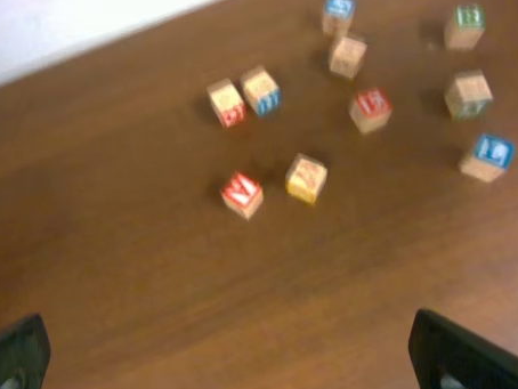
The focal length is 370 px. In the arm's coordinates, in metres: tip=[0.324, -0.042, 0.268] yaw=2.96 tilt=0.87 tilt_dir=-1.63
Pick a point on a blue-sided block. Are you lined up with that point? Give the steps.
Blue-sided block: pixel (495, 148)
Spot straight below the gripper: (271, 352)
Gap right in the picture ≈ 0.229 m
Gap up in the picture ≈ 0.187 m
Picture right, in the arm's axes = (cos(yaw), sin(yaw)) = (cos(2.96), sin(2.96)) = (-0.984, 0.181)
Picture up, in the arm's axes = (-sin(yaw), cos(yaw)) = (-0.181, -0.984)
Move = gap right · picture right + gap up · picture up = 0.229 · (-0.984, 0.181) + 0.187 · (-0.181, -0.984) = (-0.259, -0.143) m
Goal = tip + move = (0.324, -0.042) + (-0.259, -0.143) = (0.065, -0.185) m
Distance to move = √((-0.259)² + (-0.143)²) = 0.296 m
Lined up (within 0.02 m)? 0.296 ≥ 0.02, so no
